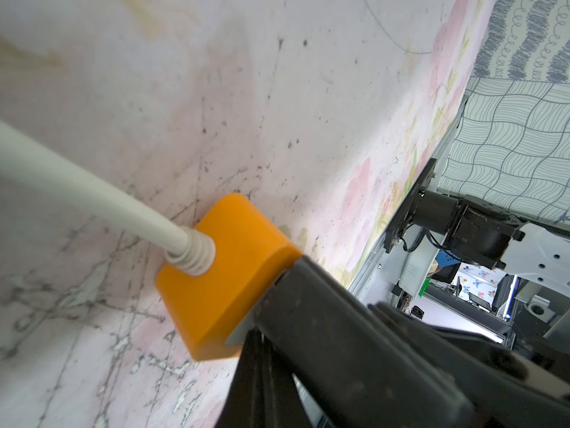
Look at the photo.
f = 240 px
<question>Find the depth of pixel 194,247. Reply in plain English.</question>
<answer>Somewhere near 82 mm.</answer>
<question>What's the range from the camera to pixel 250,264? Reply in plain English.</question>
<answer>Roughly 82 mm.</answer>
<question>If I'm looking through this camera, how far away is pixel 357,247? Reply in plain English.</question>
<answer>Approximately 313 mm.</answer>
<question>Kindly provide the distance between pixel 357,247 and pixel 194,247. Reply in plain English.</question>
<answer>About 262 mm, straight-line.</answer>
